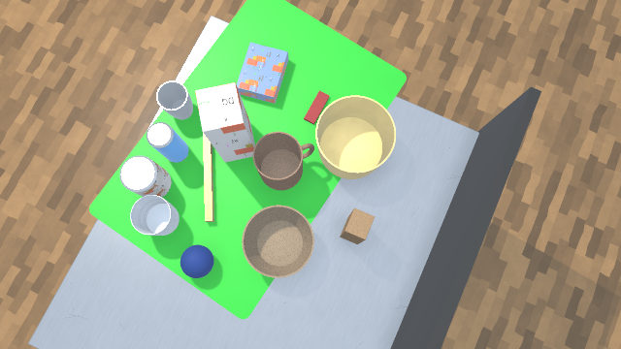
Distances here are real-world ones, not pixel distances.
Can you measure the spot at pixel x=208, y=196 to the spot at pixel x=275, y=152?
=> 0.174 m
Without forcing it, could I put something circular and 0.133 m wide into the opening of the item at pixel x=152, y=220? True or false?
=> false
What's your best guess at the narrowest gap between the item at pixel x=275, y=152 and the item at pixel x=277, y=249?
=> 0.042 m
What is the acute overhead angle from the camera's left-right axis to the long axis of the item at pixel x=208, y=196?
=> 86°
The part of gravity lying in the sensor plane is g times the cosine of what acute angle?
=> 78°
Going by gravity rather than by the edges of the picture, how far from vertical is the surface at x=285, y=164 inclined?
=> 90°
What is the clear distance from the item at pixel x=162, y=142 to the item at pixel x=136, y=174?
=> 0.022 m
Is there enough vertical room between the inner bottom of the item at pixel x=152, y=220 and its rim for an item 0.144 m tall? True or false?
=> false
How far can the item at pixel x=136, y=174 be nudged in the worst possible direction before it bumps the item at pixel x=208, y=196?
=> 0.074 m
